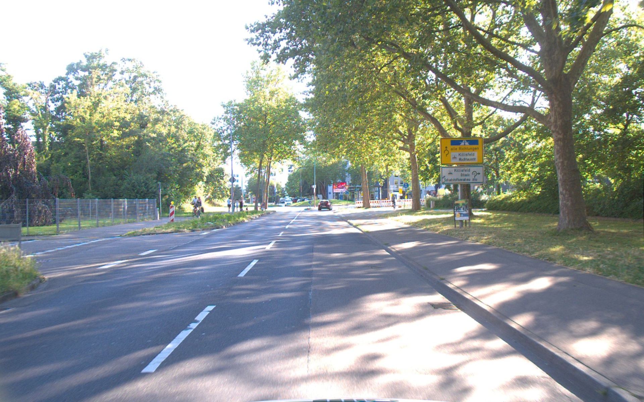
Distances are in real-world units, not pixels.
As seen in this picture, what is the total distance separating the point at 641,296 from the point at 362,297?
4.02 m

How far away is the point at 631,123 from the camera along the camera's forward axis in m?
32.2

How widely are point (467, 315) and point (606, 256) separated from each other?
708 cm

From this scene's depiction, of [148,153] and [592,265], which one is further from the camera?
[148,153]

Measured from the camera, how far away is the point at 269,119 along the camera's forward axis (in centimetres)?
6796

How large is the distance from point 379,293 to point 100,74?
5184 centimetres

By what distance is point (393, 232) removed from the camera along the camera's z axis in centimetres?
2379

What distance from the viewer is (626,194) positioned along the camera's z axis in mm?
28007

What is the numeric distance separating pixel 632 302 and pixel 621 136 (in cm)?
2977

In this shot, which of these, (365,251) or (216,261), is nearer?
(216,261)

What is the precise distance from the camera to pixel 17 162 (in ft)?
108

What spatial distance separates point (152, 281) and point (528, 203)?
35223mm

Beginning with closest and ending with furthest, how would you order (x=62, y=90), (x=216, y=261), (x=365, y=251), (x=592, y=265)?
(x=592, y=265) < (x=216, y=261) < (x=365, y=251) < (x=62, y=90)

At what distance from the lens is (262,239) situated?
2078 centimetres

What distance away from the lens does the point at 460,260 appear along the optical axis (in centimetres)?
1284

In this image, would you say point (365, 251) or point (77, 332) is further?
point (365, 251)

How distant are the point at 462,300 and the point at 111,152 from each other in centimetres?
5565

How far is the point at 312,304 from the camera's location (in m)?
7.80

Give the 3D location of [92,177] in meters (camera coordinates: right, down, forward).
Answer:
(-23.85, -1.95, 55.06)

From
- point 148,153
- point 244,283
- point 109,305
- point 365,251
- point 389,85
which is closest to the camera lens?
point 109,305

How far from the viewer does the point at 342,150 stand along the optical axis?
49.6 m

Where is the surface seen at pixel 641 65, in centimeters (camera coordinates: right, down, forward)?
(1512, -608, 2603)

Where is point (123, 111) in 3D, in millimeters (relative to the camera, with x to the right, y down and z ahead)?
(-21068, -8559, 56132)
